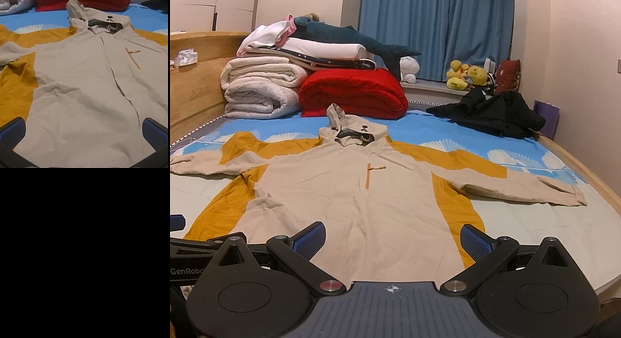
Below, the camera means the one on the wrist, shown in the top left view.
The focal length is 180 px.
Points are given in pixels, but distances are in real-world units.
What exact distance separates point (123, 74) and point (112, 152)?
222 mm

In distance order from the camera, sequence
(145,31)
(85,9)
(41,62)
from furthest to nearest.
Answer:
(85,9) → (145,31) → (41,62)

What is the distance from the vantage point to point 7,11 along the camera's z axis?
941mm

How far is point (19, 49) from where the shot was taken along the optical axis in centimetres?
51.3

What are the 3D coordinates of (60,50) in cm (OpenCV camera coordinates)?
(-7.3, -10.2, 53.9)

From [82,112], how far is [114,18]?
506mm

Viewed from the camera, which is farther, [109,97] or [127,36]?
[127,36]

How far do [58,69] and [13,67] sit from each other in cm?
12.7

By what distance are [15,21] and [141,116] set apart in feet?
2.658

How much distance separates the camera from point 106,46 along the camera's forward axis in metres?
0.570

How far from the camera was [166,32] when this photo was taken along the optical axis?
2.481 feet

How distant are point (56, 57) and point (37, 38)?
0.178m

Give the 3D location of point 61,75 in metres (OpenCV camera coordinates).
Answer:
(-0.051, -0.018, 0.409)

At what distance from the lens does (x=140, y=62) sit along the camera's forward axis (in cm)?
49.4

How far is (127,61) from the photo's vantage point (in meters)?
0.497

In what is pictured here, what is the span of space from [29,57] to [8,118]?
0.678 feet

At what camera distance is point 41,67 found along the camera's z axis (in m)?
0.432

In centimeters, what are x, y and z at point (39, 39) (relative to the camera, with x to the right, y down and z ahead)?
(-16.3, -15.9, 61.8)

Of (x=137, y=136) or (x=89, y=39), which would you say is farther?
(x=89, y=39)

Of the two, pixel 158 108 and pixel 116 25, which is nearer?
pixel 158 108

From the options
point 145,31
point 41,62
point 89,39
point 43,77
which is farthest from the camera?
point 145,31

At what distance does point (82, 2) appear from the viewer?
3.220 ft

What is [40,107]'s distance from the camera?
34.3 cm
